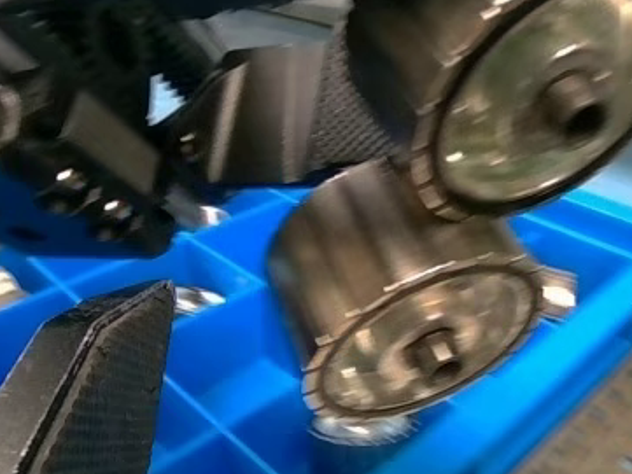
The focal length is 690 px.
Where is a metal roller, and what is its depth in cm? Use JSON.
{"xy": [407, 299], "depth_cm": 9.2}
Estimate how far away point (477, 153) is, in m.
0.080
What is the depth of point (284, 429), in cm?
21.0
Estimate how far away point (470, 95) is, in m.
0.072
